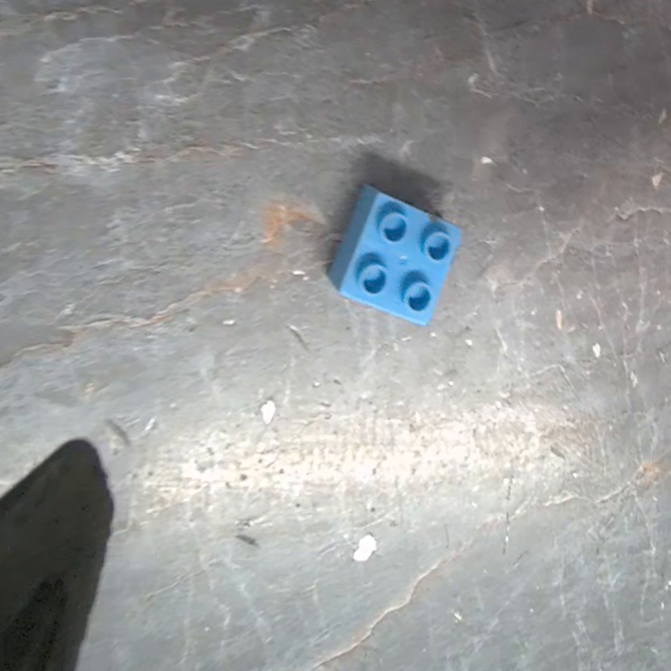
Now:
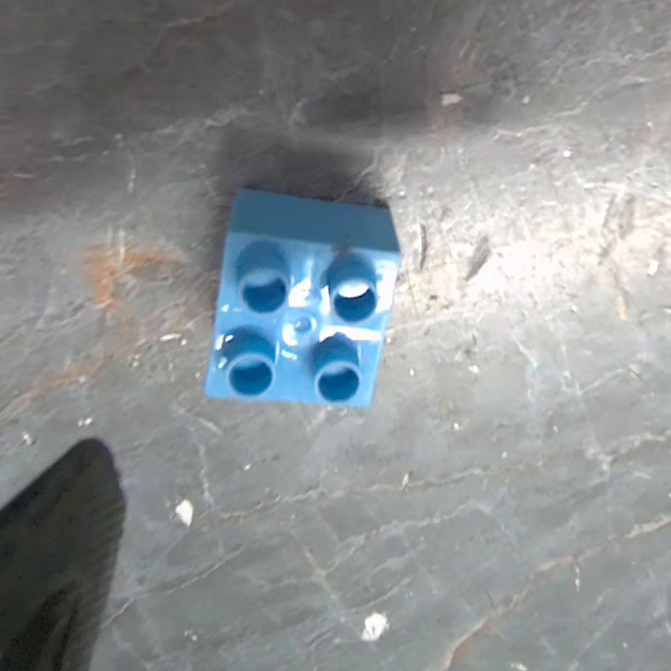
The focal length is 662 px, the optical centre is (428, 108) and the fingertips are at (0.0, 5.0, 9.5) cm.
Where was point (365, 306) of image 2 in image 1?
[441, 254]
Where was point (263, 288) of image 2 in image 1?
[392, 229]
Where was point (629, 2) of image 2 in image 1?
[582, 129]
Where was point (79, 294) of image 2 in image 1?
[255, 230]
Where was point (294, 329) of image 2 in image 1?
[400, 260]
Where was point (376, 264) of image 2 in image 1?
[450, 233]
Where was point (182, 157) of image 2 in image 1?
[339, 157]
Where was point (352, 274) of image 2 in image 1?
[437, 234]
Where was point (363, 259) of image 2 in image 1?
[444, 227]
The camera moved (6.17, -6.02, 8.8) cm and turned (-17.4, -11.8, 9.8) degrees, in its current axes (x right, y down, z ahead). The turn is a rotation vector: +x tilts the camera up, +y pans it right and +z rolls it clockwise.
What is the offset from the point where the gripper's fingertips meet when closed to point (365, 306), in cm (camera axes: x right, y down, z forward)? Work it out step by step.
Same point in image 1: (441, 254)
Lens distortion: small
Without the rotation = (441, 254) rotated by (17.4, 11.8, -9.8) degrees = (587, 36)
Disparity in y = 36 - 306 = -270 px
Pixels from centre = 36 - 108 = -72 px
Depth = (focal length · move down - pixels from centre · move ahead) / disparity = (662 · (-6.02) - (-72) · 8.8) / (-270) = (-3985.24 - (-633.6)) / (-270) = -3351.64 / (-270) = 12.4 cm
Right of the camera ≈ -1.2 cm
Down from the camera ≈ 3.5 cm
Offset = (right, down, depth) - fingertips = (-1.2, 3.5, 12.4) - (0.0, 5.0, 9.5) = (-1.2, -1.5, 2.9) cm
Between the fingers? no
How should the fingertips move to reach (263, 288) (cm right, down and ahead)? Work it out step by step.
Same point in image 1: (392, 229)
Lens distortion: small
Without the rotation = (392, 229) rotated by (17.4, 11.8, -9.8) degrees = (533, 19)
Disparity in x = 533 - 263 = 270 px
Pixels from centre = 533 - 428 = 105 px
Depth = (focal length · move right - pixels from centre · move ahead) / disparity = (662 · 6.17 - 105 · 8.8) / 270 = (4084.54 - 924) / 270 = 3160.54 / 270 = 11.7 cm
Right of the camera ≈ -2.9 cm
Down from the camera ≈ 3.0 cm
Offset = (right, down, depth) - fingertips = (-2.9, 3.0, 11.7) - (0.0, 5.0, 9.5) = (-2.9, -2.0, 2.2) cm
Between the fingers? no
